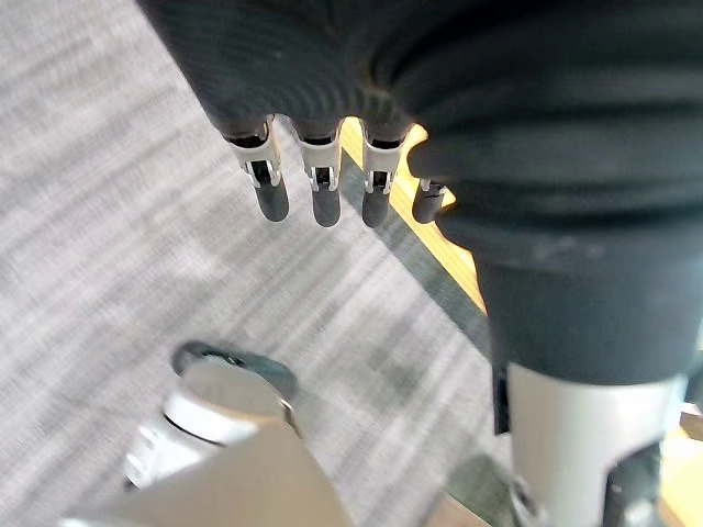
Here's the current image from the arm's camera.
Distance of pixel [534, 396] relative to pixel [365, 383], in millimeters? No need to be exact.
I'd say 515 mm.
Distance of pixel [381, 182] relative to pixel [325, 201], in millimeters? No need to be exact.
I'd say 34 mm.
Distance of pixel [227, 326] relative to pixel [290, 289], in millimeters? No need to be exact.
I'd say 108 mm.
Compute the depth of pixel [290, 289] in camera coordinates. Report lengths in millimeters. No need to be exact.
It's roughly 533 mm from the lens.
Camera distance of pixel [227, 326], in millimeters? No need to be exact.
I'd estimate 496 mm.
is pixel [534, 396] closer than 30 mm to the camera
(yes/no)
no
